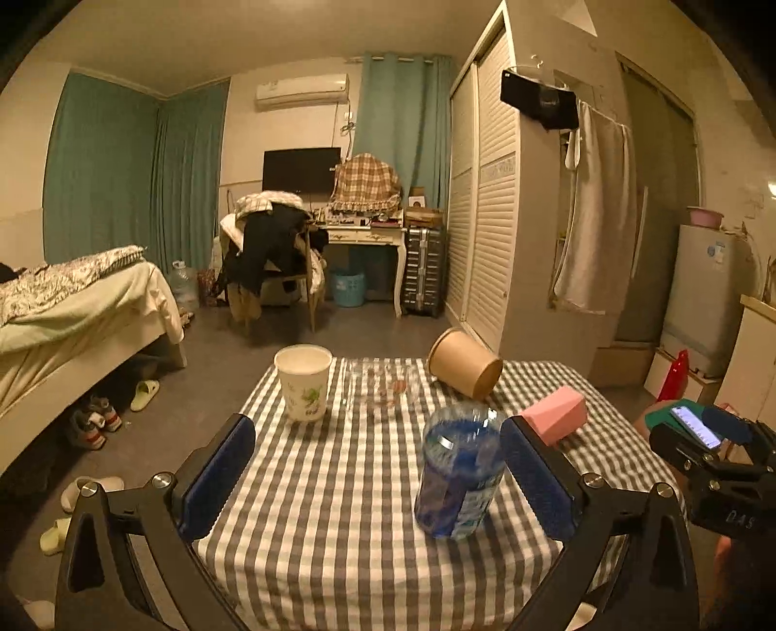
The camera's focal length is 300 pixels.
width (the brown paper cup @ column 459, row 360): 7.4 cm
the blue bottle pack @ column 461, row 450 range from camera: 18.8 cm
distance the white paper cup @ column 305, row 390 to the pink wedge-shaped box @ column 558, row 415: 30.3 cm
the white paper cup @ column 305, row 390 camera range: 33.9 cm
